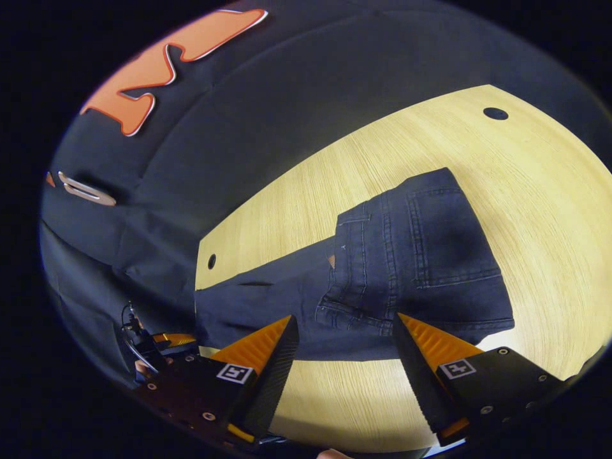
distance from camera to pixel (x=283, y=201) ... 18 inches
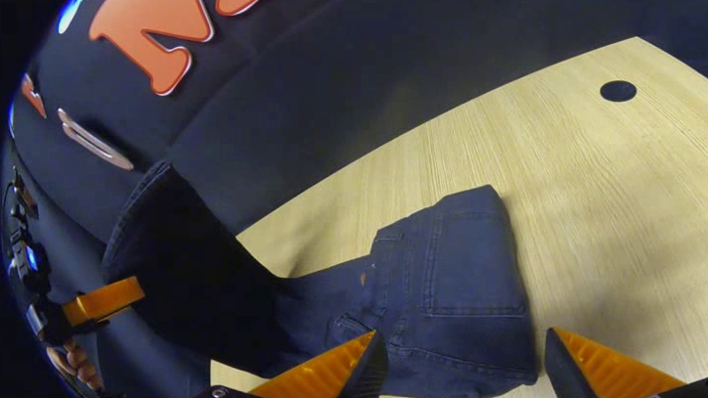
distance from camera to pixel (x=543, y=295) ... 9 inches
